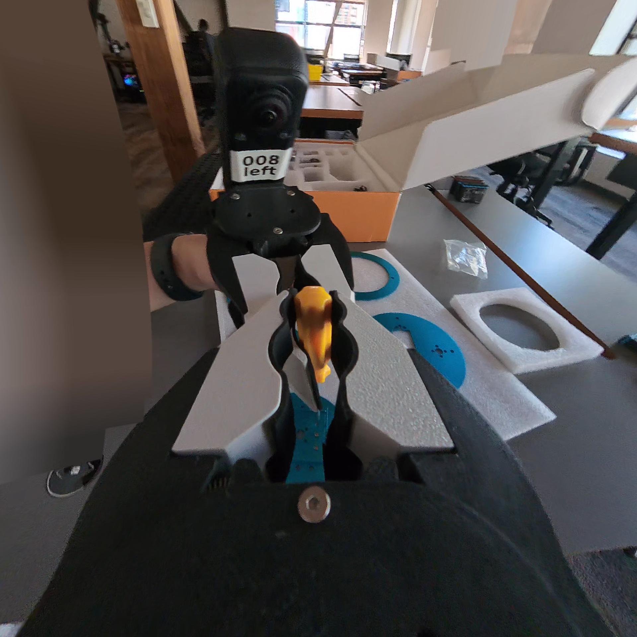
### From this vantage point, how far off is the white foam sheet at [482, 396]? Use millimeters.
From where the picture was taken, the white foam sheet at [482, 396] is about 257 millimeters away.

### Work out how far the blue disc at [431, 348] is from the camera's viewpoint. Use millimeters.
The picture puts the blue disc at [431, 348] at a depth of 295 millimeters.

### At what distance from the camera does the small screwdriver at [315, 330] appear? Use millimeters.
The estimated depth of the small screwdriver at [315, 330] from the camera is 129 millimeters.

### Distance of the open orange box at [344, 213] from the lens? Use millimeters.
From the look of it, the open orange box at [344, 213] is 426 millimeters from the camera.

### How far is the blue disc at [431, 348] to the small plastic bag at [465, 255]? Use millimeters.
The blue disc at [431, 348] and the small plastic bag at [465, 255] are 221 millimeters apart.

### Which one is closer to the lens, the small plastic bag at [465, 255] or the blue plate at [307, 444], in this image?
Comparing how far the small plastic bag at [465, 255] and the blue plate at [307, 444] are from the camera, the nearer is the blue plate.

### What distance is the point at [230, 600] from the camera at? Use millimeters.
The point at [230, 600] lies at roughly 40 millimeters from the camera.

